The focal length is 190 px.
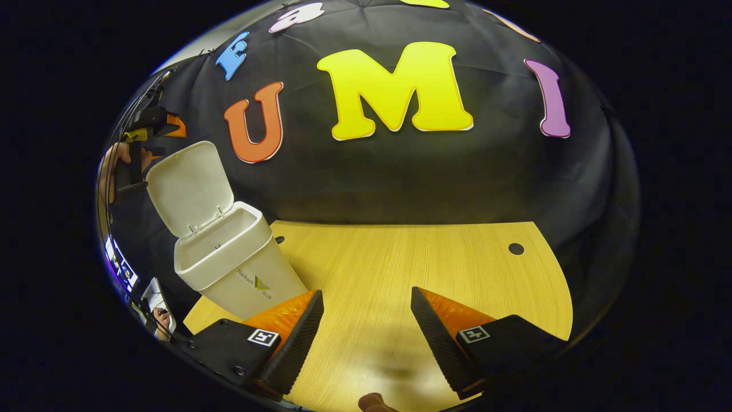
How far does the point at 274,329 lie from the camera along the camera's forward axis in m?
0.077

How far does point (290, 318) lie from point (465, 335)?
105 mm

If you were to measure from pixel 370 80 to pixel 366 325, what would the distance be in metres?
0.649

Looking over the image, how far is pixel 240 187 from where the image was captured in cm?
66.7

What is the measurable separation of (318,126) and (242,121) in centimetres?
34.3

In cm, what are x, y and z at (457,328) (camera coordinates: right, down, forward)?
(5.2, 7.5, 7.5)

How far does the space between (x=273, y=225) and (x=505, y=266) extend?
92.4 centimetres

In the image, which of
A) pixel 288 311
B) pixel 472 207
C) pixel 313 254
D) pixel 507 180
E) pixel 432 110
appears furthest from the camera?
pixel 313 254

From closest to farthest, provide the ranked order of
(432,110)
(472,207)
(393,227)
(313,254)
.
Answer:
(432,110)
(472,207)
(313,254)
(393,227)

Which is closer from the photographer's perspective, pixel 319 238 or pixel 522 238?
pixel 522 238

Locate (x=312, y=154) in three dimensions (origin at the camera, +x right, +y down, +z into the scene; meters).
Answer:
(-0.163, -0.194, 0.512)

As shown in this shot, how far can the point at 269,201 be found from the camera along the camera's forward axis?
672 mm

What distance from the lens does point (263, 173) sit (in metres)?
0.591

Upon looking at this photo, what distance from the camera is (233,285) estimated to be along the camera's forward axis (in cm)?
22.1

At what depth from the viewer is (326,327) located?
33.1 centimetres

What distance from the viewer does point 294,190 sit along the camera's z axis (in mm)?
605

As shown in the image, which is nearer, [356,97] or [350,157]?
[356,97]

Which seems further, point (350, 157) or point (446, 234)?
point (446, 234)

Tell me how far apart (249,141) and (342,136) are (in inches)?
14.65

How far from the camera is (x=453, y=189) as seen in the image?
1.556 ft

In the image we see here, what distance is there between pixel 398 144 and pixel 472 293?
1.488 feet

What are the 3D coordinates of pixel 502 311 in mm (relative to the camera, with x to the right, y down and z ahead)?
(304, 253, 263)

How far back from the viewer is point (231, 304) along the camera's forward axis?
0.716ft
